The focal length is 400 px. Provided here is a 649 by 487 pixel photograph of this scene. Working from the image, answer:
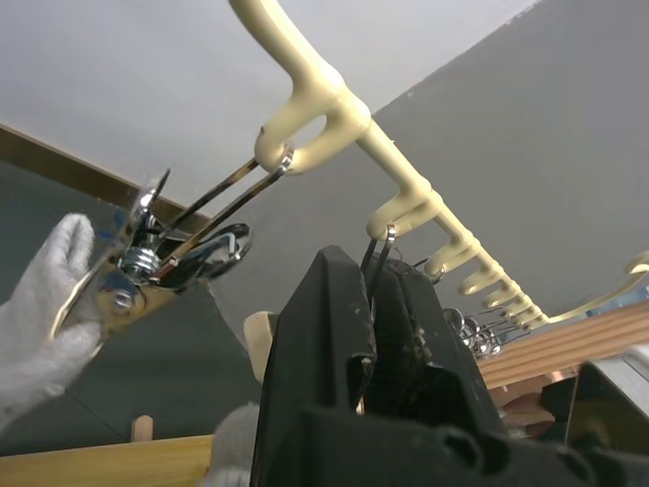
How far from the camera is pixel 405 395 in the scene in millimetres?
65

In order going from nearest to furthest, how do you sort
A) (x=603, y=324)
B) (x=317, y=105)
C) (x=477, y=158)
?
(x=317, y=105), (x=603, y=324), (x=477, y=158)

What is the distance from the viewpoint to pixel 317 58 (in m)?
0.091

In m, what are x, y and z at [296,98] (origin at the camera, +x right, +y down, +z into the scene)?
(-0.006, -0.034, 0.095)

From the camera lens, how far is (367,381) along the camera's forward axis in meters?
0.064

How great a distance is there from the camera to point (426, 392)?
0.064 metres

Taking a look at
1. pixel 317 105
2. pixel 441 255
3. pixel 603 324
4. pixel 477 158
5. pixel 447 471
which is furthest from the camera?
pixel 477 158

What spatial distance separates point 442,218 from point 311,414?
0.377 ft

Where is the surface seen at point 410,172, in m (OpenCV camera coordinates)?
(0.027, -0.022, 0.124)

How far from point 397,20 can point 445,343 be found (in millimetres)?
880

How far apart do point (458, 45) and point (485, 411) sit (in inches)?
39.81

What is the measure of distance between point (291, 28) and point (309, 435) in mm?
80

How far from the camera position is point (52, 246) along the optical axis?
158 millimetres

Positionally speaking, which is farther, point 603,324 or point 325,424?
point 603,324

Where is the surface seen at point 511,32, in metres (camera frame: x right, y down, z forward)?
(0.387, -0.428, 0.802)

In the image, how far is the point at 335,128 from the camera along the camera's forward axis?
102mm

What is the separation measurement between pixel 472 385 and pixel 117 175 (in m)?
0.958

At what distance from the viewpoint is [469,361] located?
7.0 cm

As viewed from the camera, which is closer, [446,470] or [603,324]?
[446,470]

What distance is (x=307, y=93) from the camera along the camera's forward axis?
3.64 inches

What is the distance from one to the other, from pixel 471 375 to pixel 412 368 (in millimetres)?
10

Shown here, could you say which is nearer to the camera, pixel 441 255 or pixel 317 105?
pixel 317 105

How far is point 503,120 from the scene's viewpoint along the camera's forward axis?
78.0cm
